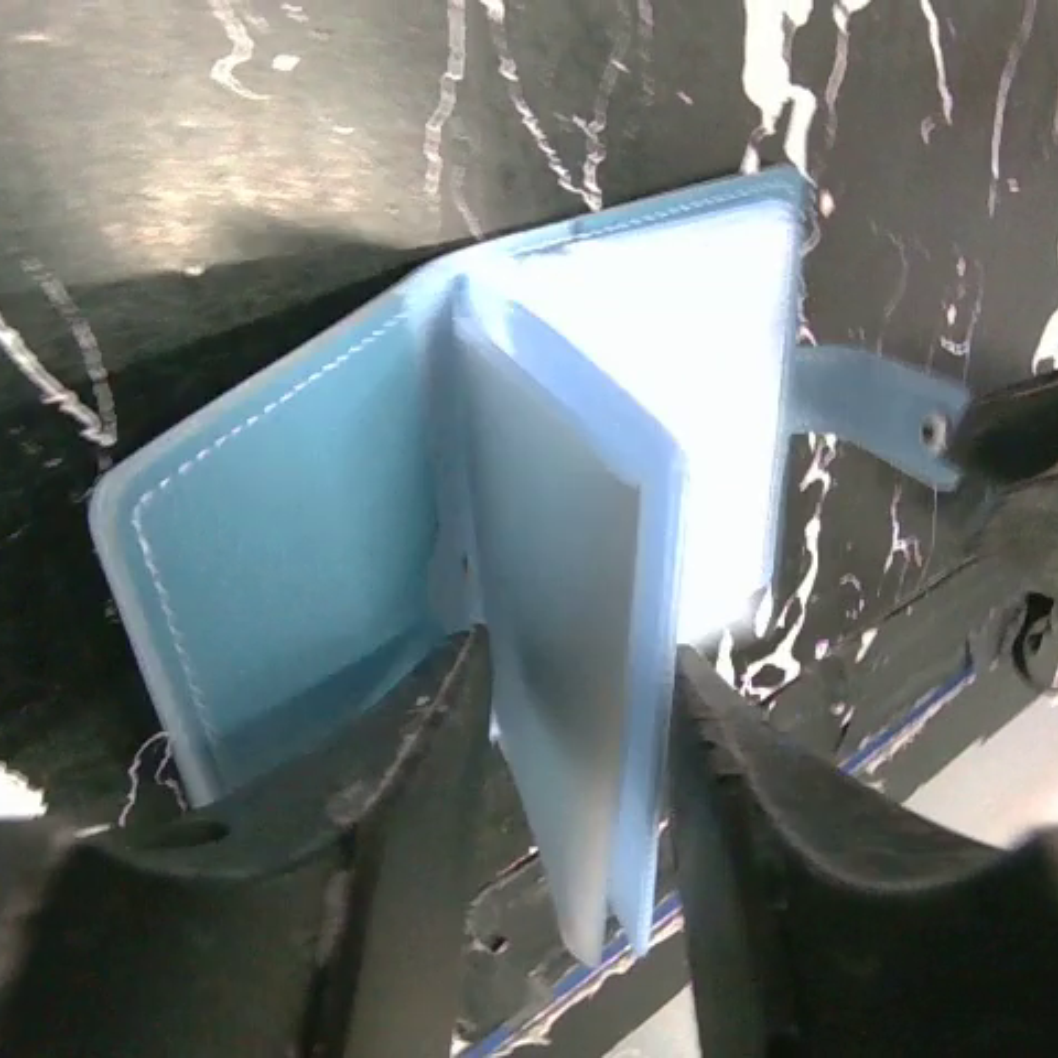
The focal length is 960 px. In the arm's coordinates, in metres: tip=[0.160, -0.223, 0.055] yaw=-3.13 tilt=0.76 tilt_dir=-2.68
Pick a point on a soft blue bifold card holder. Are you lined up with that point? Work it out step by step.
Soft blue bifold card holder: at (494, 461)
Spot straight below the gripper: (555, 640)
Error right in the image ≈ -0.001 m
Error up in the image ≈ 0.027 m
Image right, in the arm's axes = (cos(yaw), sin(yaw)) = (cos(-3.13), sin(-3.13)) = (-1.000, -0.012)
Image up, in the arm's axes = (-sin(yaw), cos(yaw)) = (0.012, -1.000)
Move = error right × image right + error up × image up = -0.001 × (-1.000, -0.012) + 0.027 × (0.012, -1.000) = (0.001, -0.027) m
Goal = tip + move = (0.160, -0.223) + (0.001, -0.027) = (0.161, -0.250) m
Length of the move = √(0.001² + (-0.027)²) = 0.027 m
Lined up (within 0.02 m)? 0.027 ≥ 0.02, so no
